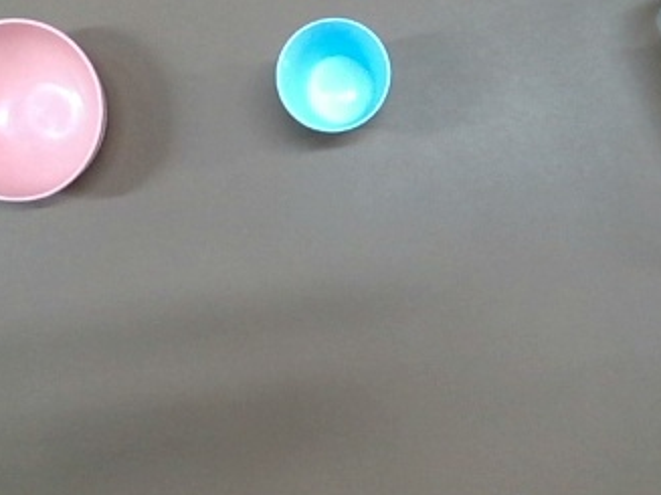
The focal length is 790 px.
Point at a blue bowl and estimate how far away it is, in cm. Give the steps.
Pixel: (332, 67)
Endpoints: (332, 19), (332, 132)
Size in pixels = 132 − 19 = 113 px
True size ≈ 8.3 cm
Distance from the camera = focal length × true size ÷ size in pixels = 790 × 8.3 ÷ 113 = 58.0 cm
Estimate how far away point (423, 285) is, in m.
0.605
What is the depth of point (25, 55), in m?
0.599
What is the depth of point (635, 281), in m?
0.591
